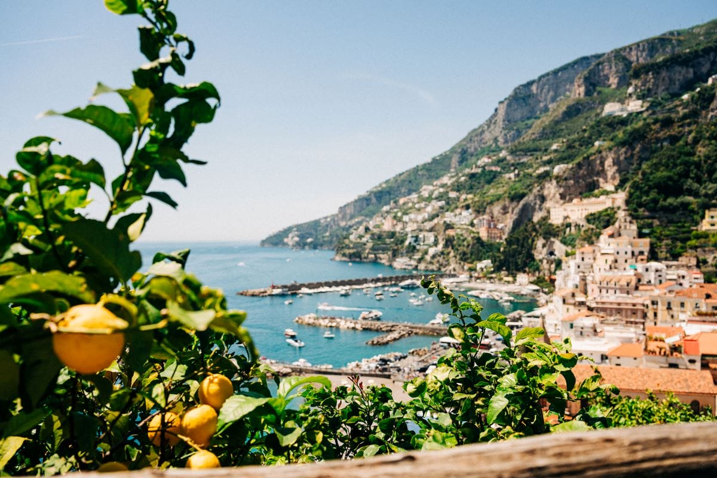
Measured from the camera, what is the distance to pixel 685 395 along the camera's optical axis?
12.5 m

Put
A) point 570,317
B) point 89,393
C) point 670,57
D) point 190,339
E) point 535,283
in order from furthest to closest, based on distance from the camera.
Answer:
point 670,57
point 535,283
point 570,317
point 89,393
point 190,339

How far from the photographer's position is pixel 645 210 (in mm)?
43562

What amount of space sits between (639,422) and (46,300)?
368 inches

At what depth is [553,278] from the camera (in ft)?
154

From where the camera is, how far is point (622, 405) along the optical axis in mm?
8508

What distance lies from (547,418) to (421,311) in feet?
131

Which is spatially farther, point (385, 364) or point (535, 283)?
point (535, 283)

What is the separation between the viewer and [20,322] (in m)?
0.72

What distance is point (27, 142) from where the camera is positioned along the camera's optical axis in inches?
26.0

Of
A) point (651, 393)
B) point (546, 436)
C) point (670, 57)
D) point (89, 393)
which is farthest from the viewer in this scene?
point (670, 57)

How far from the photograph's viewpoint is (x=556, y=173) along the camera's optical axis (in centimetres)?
6166

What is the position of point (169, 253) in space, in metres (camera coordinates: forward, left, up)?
(0.66, 0.28, -0.02)

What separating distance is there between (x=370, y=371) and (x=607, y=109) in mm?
73579

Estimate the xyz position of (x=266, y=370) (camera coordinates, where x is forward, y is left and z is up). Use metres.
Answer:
(1.00, 0.21, -0.30)

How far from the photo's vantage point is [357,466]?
0.45 metres

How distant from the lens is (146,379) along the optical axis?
1.03m

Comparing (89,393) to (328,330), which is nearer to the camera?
(89,393)

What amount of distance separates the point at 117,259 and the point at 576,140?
3182 inches

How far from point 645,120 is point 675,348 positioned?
51.5 meters

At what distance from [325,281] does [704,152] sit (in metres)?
44.0

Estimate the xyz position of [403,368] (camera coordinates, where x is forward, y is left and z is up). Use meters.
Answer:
(22.53, -2.28, -6.53)

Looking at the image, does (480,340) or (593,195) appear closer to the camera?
(480,340)
